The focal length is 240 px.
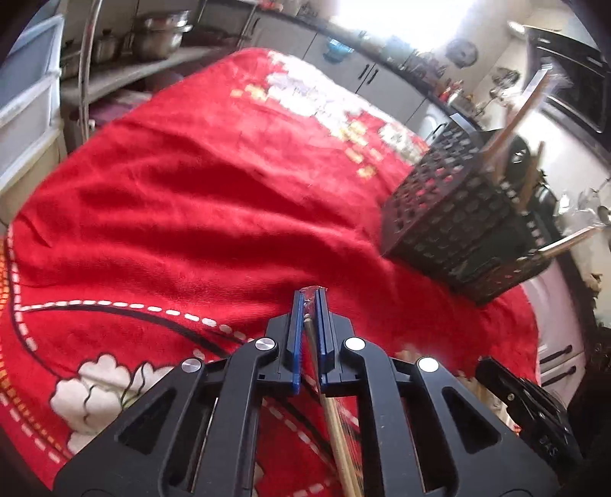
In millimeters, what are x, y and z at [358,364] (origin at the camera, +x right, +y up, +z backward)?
(18, -40, -70)

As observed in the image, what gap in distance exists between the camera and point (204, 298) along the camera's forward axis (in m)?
0.107

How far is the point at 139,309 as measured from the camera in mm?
87

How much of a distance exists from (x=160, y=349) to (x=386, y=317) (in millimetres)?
137

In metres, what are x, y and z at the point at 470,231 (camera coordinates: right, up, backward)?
(0.132, 0.010, -0.155)

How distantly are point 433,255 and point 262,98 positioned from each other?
271 mm

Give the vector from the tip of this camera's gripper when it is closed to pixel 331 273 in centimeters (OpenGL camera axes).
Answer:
(1.7, 1.6, -1.7)

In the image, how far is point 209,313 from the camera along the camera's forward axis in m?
0.103

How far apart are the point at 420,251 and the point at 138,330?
0.204 metres

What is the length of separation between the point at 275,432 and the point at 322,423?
0.025 meters

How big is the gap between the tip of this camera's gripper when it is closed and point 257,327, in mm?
31

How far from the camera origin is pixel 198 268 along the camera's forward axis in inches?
4.50

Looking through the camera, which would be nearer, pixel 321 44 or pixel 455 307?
pixel 455 307

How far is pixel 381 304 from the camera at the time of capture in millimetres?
151

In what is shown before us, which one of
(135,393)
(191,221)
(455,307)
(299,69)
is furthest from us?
(299,69)

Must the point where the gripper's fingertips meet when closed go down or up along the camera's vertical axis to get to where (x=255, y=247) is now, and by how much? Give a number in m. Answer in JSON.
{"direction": "up", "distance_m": 0.033}

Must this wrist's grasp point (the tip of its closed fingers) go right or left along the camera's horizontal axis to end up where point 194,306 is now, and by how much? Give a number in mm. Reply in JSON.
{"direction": "left", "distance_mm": 53}

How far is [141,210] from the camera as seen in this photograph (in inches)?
4.45

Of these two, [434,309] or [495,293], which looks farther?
[495,293]

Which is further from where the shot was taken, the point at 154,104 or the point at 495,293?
the point at 495,293

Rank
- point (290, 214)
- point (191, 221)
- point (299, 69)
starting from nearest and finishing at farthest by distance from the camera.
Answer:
point (191, 221), point (290, 214), point (299, 69)

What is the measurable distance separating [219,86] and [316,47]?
4.305 feet

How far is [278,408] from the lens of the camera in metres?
0.091

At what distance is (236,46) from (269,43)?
8.04 inches

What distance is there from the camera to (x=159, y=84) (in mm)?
766

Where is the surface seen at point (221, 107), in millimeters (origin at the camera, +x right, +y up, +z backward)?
(-87, 142, -206)

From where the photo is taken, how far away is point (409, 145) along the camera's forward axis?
37.8 cm
